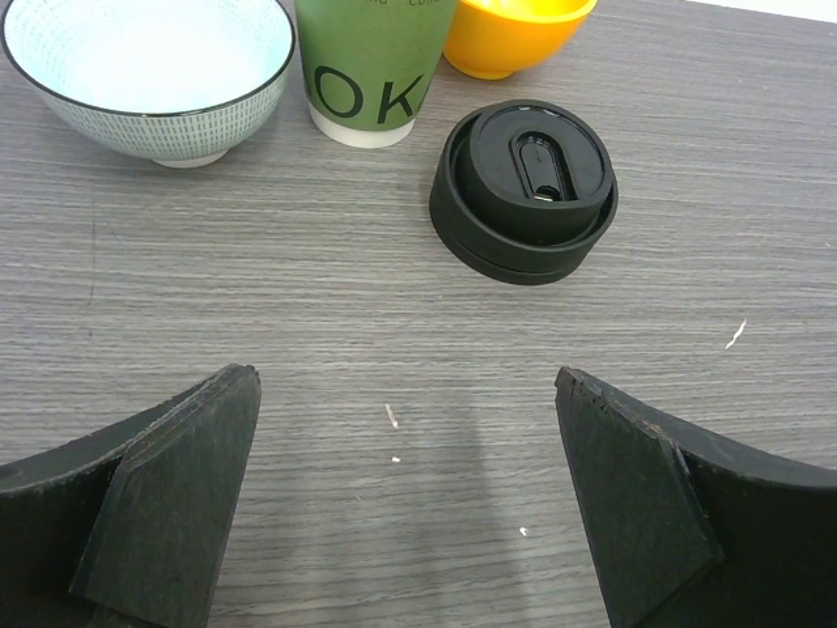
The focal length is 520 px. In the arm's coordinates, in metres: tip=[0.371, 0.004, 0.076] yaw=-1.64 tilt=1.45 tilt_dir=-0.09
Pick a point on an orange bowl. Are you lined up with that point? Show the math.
Orange bowl: at (498, 38)
Going straight down, the gripper lands at: (385, 447)
Gap right in the picture ≈ 0.052 m
Gap up in the picture ≈ 0.216 m
Picture right, in the arm's axes = (cos(yaw), sin(yaw)) = (cos(-1.64), sin(-1.64)) = (-0.069, -0.998)
Picture up, in the arm's axes = (-sin(yaw), cos(yaw)) = (0.998, -0.069)
Move = gap right × picture right + gap up × picture up = 0.052 × (-0.069, -0.998) + 0.216 × (0.998, -0.069) = (0.212, -0.067) m
Target = tip + move = (0.371, 0.004) + (0.212, -0.067) = (0.583, -0.063) m
Length of the move = √(0.212² + (-0.067)²) = 0.222 m
Lined up (within 0.02 m)? 0.222 ≥ 0.02, so no
